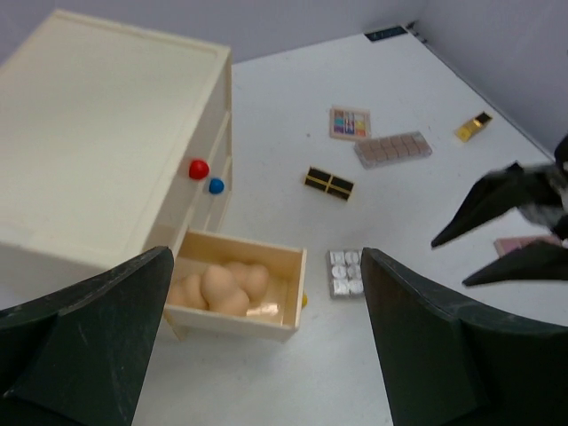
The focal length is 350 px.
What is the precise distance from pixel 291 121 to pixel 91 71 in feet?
1.23

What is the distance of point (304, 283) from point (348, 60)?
49.4 cm

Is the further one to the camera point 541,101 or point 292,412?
point 541,101

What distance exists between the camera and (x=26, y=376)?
0.07 m

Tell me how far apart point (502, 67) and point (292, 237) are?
0.59m

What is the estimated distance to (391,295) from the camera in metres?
0.11

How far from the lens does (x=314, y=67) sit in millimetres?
695

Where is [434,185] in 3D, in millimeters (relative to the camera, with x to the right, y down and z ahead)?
(261, -52, 576)

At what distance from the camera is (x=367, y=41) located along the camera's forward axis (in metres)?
0.76

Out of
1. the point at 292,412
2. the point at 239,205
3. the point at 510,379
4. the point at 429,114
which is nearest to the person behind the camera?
the point at 510,379

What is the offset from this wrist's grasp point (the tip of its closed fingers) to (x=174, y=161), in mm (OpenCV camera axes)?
(-69, -56, 103)

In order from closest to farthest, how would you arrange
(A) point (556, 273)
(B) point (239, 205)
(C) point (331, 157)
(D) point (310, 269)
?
(A) point (556, 273) < (D) point (310, 269) < (B) point (239, 205) < (C) point (331, 157)

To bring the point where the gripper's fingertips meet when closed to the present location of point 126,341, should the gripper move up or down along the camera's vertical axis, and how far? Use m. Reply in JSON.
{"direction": "down", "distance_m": 0.022}

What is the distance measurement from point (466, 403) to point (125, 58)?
0.34 m

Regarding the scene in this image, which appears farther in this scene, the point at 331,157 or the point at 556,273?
the point at 331,157

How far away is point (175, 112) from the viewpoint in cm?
27.7

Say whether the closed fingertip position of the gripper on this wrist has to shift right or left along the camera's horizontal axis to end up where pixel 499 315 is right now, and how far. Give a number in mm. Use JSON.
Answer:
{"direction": "right", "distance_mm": 55}

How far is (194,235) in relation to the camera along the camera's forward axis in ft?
1.07

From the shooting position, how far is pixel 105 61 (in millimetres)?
298

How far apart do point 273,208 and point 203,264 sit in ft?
0.59

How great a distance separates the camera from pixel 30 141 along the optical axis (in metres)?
0.25

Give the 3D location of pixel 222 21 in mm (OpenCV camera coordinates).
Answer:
(-95, -337, 598)

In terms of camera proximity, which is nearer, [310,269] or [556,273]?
[556,273]

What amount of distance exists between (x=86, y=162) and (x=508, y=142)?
2.304 feet

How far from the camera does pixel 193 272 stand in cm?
36.4

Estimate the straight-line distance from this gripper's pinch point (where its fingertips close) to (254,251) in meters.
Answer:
0.19

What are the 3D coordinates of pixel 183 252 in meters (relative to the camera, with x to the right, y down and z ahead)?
(-0.097, 0.037, 0.359)
